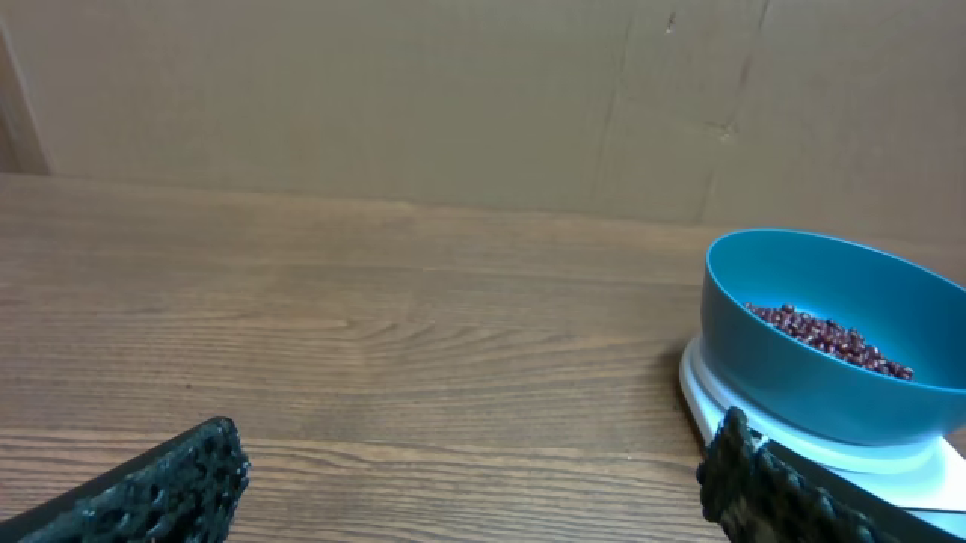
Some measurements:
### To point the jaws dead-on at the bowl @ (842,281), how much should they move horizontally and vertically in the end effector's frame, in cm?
26.7 cm to the right, then 9.3 cm down

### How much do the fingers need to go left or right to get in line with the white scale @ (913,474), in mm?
245 mm to the right

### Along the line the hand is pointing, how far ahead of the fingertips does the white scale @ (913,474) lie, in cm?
12.8 cm

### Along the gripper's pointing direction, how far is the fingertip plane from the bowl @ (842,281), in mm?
252 mm

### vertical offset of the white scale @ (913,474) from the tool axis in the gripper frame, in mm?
153 mm down

